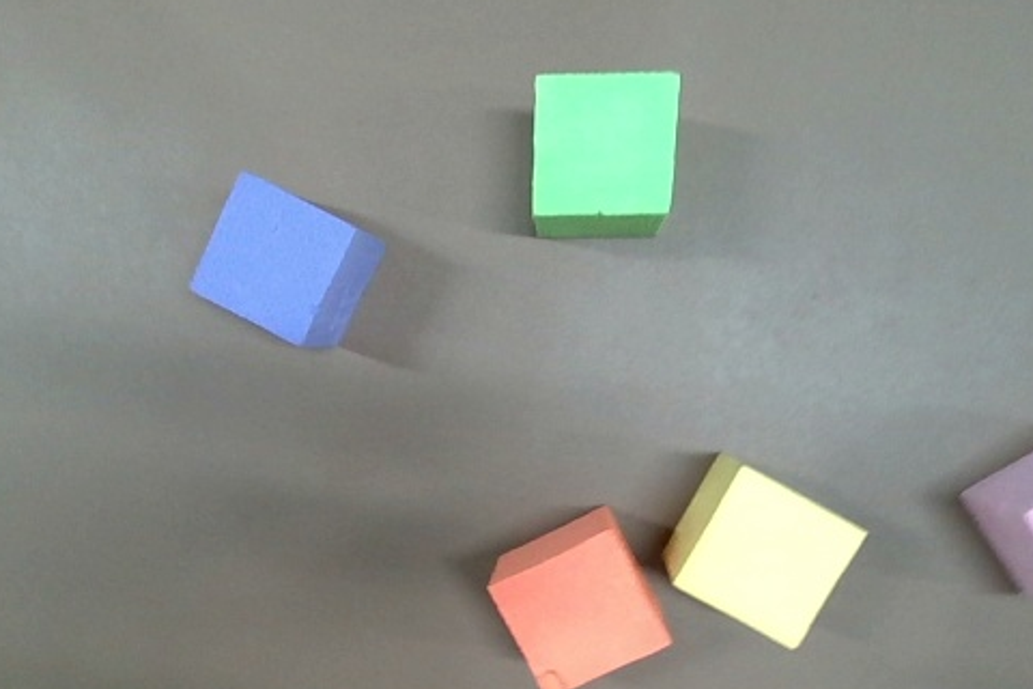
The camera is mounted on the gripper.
Input: If a horizontal line sweeps down the photo from its top edge, which would it touch first, the green block at (x=605, y=130) or the purple block at (x=285, y=265)?
Output: the green block
Input: To centre the yellow cube at (x=754, y=550) in the frame, would a right or left pan of the camera help?
Output: right
Input: Which side of the orange block at (x=577, y=603), right or left in the camera view, faces away from the purple block at (x=285, y=265)?
Output: right
Input: With columns numbered from the left edge, is the column shift that would bring the yellow cube at (x=754, y=550) to the centre positive or negative?
Output: negative
Input: In a coordinate system for this image where y increases upward, would the purple block at (x=285, y=265) get a lower y value than the yellow cube at (x=754, y=550)?
Output: no
Input: Using the usual image convention with the origin at the top-left corner, which has a greater row index: the green block at (x=605, y=130) or the orange block at (x=577, y=603)?
Output: the orange block
